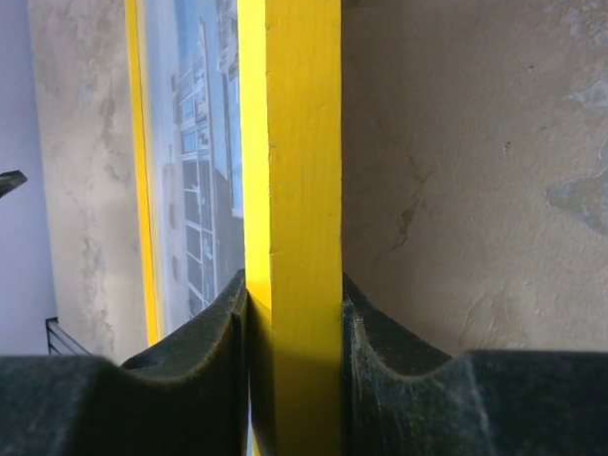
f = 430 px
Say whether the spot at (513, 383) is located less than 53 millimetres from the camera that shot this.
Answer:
yes
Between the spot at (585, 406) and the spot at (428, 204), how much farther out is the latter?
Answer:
approx. 178 millimetres
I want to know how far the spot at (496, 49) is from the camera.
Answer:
approx. 180 millimetres
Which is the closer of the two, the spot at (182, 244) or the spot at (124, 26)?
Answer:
the spot at (182, 244)
